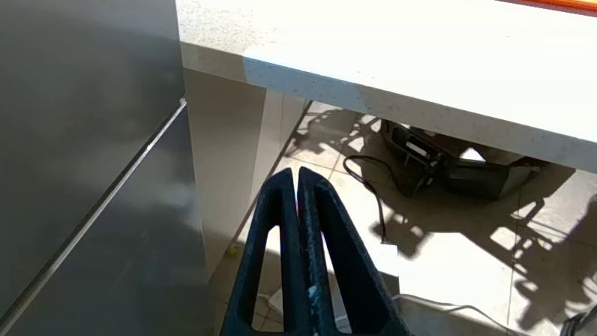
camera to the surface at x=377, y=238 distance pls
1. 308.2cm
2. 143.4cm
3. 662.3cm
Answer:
2. 143.4cm
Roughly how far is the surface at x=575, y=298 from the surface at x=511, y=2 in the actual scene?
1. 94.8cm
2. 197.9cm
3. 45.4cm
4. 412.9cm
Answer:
1. 94.8cm
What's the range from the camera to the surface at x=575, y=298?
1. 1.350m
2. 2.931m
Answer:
1. 1.350m
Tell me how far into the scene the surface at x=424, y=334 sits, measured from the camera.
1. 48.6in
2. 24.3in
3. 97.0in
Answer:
1. 48.6in
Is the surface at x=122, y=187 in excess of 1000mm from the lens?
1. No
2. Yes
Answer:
1. No
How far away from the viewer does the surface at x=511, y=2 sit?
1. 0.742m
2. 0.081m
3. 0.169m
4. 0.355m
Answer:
1. 0.742m
